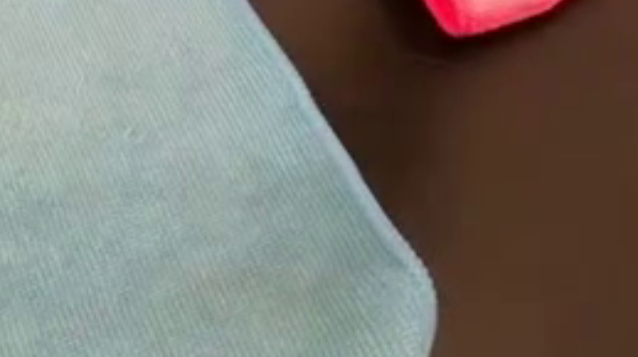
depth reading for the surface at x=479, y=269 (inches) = 9.2
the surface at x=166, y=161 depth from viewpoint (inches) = 9.5
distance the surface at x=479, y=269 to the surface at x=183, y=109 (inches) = 3.9
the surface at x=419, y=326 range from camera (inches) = 8.8
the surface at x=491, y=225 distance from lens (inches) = 9.5
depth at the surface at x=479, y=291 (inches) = 9.0
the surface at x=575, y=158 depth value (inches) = 10.0
